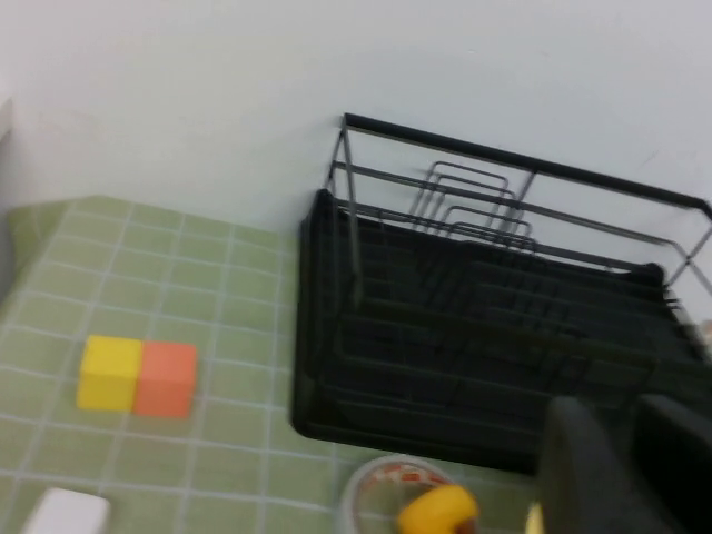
(1) The surface at <226, 481> and the surface at <26, 319>: distance? I need it in cm. Number only.
Solution: 21.2
(2) Under 90 cm from the camera, the surface at <193, 337>? True or false?
Solution: true
(3) What distance separates the surface at <416, 165> from the camera? I need it in cm. Number only.
Solution: 74.3
(4) Camera distance of the surface at <602, 266>? I need it in cm. Number only.
Solution: 84.0
(5) What's the 3D distance the surface at <20, 458> to the surface at <416, 165>? I need it in cm. Number only.
Solution: 48.4
